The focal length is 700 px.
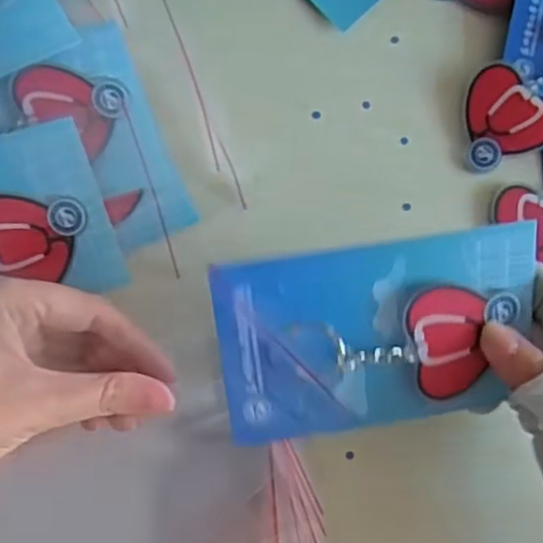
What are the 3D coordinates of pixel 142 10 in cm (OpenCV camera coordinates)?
(-6.2, -12.3, 35.6)

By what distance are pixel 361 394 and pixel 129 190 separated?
149 mm

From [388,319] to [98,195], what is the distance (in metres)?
0.151

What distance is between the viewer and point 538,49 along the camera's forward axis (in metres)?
0.390

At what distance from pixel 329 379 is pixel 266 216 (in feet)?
0.360

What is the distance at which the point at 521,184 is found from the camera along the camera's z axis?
38.1 centimetres

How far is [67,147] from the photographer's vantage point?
0.332 meters

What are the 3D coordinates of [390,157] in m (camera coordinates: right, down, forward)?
(0.063, -0.059, 0.382)

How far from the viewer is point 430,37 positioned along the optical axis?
15.73 inches

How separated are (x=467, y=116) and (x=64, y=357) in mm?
243

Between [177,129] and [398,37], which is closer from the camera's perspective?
[177,129]

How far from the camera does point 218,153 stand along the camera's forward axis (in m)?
0.360

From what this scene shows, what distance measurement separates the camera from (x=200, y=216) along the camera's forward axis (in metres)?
0.356

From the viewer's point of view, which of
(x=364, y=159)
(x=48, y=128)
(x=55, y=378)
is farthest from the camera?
(x=364, y=159)

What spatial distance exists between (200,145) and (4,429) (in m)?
0.168

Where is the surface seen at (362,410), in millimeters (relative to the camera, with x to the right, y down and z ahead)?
(39, 60, 296)

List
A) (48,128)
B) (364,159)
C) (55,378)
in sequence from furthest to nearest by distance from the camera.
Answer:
(364,159)
(48,128)
(55,378)

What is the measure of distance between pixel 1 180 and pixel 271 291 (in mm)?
138

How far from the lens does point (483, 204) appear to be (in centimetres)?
37.9

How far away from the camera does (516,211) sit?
37.7cm

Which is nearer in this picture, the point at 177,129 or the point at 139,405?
the point at 139,405

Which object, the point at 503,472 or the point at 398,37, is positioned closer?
the point at 503,472

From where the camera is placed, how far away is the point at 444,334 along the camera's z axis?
0.289 meters
